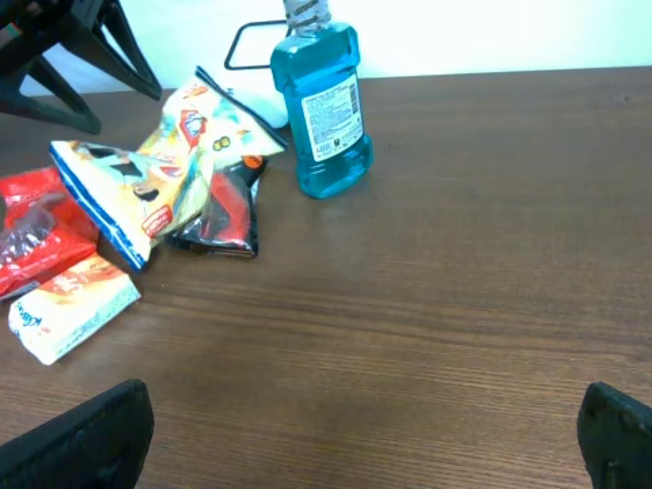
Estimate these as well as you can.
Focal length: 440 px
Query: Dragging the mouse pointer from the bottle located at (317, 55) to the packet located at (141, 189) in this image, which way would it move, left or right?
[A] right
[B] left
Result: [B]
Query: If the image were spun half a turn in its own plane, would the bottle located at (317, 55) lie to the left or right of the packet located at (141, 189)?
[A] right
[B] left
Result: [B]
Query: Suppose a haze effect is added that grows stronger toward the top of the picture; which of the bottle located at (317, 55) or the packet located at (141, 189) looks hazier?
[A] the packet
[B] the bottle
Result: [B]
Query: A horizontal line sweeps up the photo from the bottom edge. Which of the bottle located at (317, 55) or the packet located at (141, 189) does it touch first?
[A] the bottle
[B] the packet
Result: [B]
